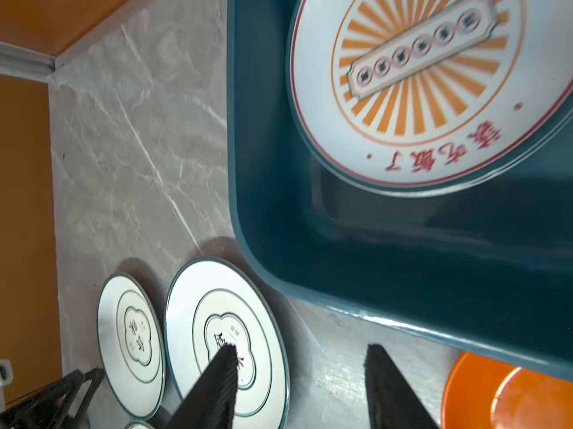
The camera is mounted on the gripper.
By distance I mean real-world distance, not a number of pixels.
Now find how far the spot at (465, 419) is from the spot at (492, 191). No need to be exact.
5 inches

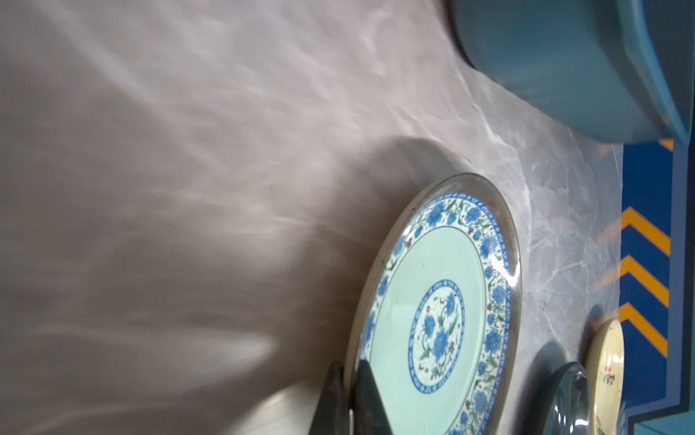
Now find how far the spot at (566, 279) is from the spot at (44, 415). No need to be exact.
15 inches

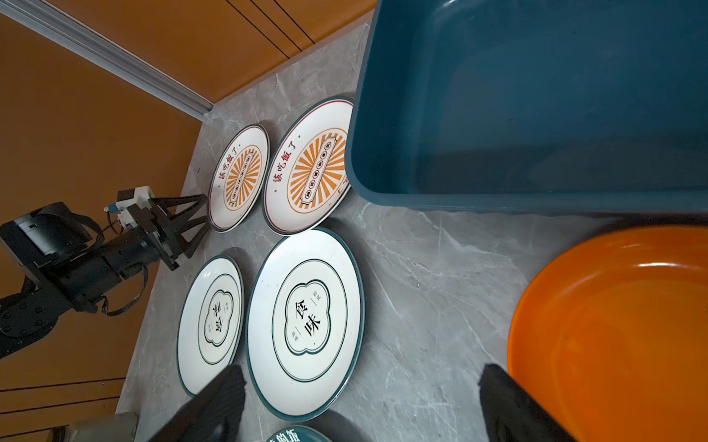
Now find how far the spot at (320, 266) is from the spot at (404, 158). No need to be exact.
6 inches

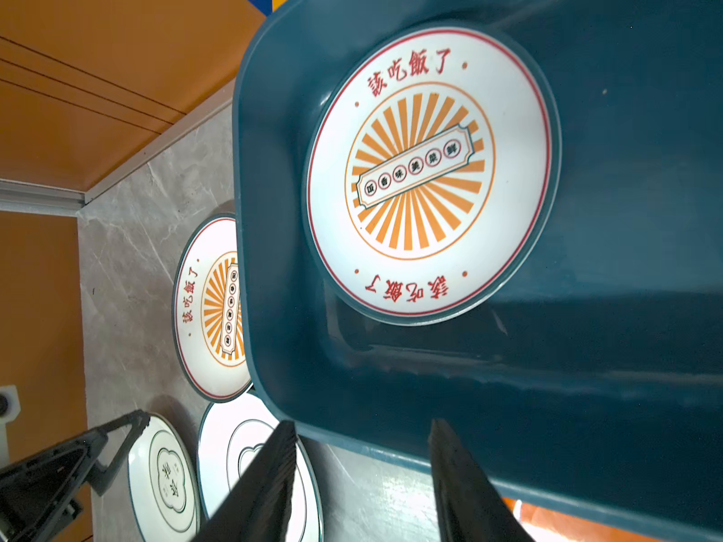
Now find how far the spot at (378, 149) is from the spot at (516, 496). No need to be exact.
8 inches

